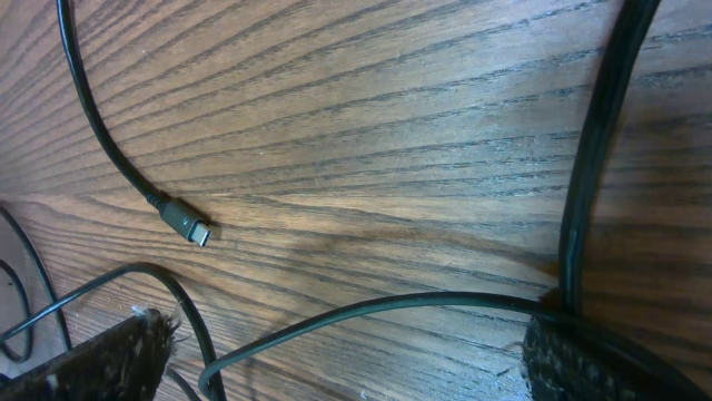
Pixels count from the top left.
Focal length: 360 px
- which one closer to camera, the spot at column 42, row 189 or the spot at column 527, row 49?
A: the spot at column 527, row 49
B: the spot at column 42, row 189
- A
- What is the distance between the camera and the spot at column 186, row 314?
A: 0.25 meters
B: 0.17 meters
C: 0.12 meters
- B
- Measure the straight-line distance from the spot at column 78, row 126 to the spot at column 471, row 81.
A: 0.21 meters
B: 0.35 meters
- A
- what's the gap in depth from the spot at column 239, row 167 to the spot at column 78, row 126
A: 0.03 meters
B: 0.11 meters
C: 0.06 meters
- C
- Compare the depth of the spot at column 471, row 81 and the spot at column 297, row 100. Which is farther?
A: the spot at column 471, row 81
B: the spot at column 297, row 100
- B
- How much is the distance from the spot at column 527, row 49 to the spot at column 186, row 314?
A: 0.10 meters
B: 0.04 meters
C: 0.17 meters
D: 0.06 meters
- C
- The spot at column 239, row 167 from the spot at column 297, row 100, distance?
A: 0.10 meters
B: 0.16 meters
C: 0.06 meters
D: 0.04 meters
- D
